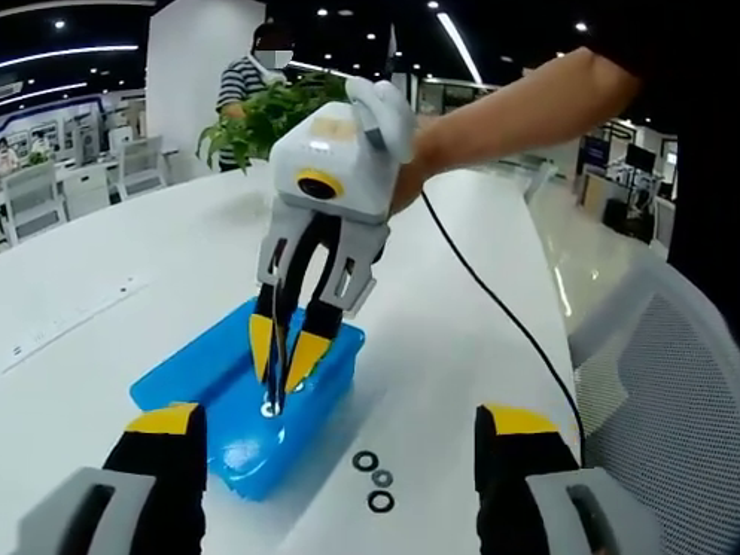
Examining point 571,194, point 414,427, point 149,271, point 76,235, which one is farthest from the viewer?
point 571,194

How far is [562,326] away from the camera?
382 mm

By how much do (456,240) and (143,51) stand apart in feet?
17.741

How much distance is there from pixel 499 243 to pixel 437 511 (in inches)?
22.86

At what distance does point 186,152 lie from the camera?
8.592ft

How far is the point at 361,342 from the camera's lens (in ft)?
0.855

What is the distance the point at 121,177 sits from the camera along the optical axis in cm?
184.4

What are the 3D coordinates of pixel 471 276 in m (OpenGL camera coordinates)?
(0.166, 0.002, -0.497)

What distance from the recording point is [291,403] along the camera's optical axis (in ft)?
0.814

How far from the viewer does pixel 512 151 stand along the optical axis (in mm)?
239

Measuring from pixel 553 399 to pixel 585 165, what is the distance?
19.355 ft

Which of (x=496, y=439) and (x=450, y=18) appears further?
(x=450, y=18)

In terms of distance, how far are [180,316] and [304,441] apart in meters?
0.235

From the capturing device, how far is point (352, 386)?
0.280 metres

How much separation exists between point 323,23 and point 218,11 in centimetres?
181.7

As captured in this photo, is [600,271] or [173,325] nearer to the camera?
[173,325]

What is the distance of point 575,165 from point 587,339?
591.6cm

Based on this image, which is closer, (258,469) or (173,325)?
(258,469)

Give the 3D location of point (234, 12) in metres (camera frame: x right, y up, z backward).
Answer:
(-1.441, 3.006, -2.356)

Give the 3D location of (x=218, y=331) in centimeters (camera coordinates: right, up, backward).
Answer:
(-13.4, -4.9, -25.4)

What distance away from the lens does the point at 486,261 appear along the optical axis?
55.5cm

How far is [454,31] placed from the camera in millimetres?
3429

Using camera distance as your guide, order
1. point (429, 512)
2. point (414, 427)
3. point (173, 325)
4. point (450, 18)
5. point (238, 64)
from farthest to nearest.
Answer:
1. point (450, 18)
2. point (238, 64)
3. point (173, 325)
4. point (414, 427)
5. point (429, 512)
